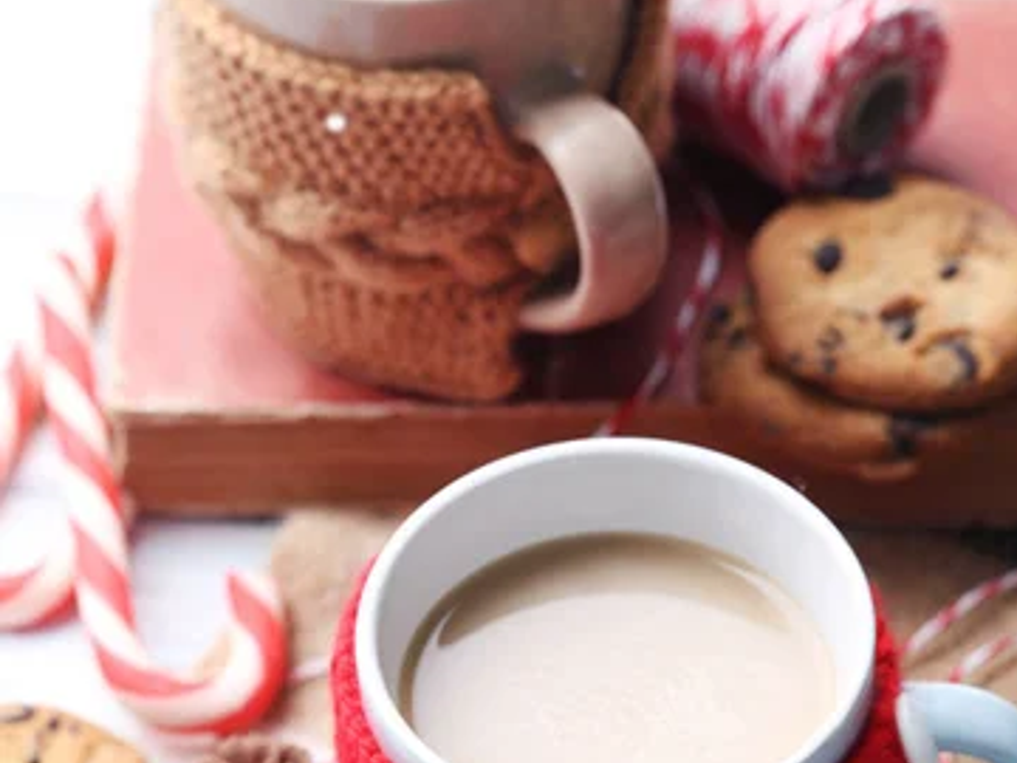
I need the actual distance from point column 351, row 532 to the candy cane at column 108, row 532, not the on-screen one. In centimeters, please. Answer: 5cm
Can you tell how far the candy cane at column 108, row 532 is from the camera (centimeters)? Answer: 73cm
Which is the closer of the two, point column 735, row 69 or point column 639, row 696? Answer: point column 639, row 696
